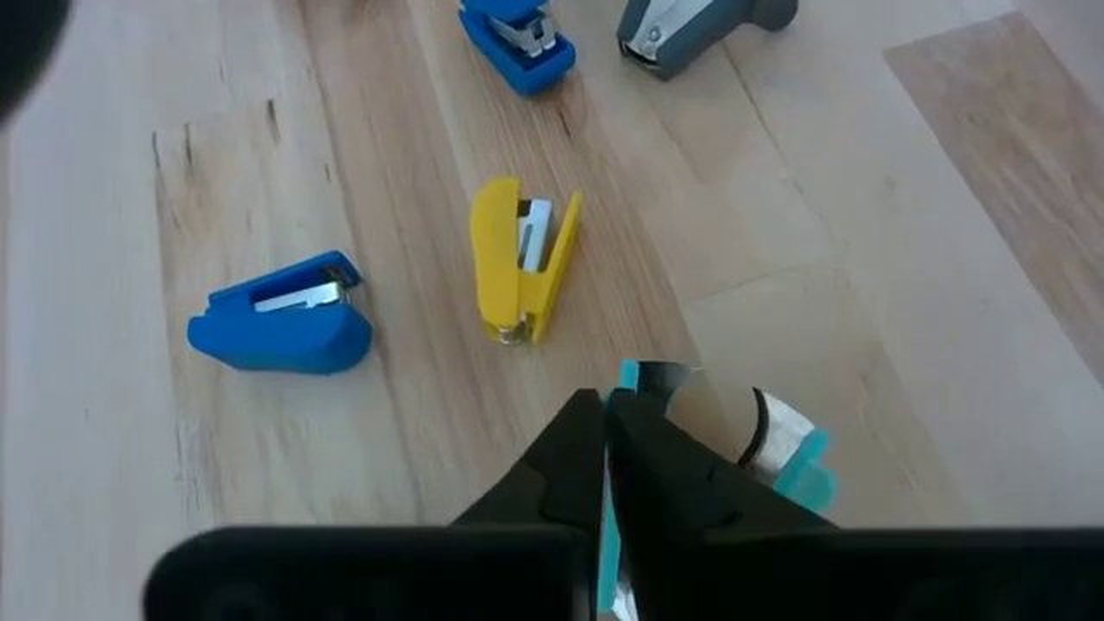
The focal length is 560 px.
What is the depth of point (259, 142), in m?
0.167
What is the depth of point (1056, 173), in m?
0.151
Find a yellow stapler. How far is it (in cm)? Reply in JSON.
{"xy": [511, 218], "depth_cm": 13.6}
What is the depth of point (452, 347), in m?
0.144
